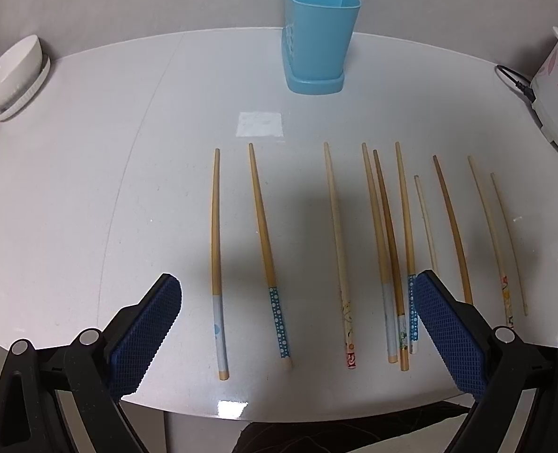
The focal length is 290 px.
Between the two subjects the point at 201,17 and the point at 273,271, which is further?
the point at 201,17

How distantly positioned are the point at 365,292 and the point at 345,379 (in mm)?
82

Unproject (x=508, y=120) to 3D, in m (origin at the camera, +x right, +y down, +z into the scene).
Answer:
(0.379, -0.167, 0.342)

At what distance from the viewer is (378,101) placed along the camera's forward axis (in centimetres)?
34.2

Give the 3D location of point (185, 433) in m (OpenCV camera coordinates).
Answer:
(-0.315, 0.692, 0.739)

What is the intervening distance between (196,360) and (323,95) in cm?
33.5

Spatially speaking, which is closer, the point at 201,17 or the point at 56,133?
the point at 56,133

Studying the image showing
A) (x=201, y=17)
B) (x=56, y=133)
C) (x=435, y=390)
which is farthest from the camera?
(x=201, y=17)

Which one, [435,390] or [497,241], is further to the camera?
[497,241]

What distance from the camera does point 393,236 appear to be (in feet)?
0.89

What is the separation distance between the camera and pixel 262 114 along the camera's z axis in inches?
12.97

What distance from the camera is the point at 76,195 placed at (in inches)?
11.24

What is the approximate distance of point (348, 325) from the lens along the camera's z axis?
24.0 centimetres

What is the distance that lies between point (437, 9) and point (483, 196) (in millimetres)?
325

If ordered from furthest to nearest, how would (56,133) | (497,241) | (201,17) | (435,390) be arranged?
1. (201,17)
2. (56,133)
3. (497,241)
4. (435,390)

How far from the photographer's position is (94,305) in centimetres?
23.9

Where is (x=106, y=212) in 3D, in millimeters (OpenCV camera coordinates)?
(-190, -11, 278)

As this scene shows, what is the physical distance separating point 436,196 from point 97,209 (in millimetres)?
381

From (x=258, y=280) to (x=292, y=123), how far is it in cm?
18.6

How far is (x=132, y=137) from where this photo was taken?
317mm

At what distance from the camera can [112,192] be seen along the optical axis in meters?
0.29

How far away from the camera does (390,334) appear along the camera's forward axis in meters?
0.24

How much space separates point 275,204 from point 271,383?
0.17m
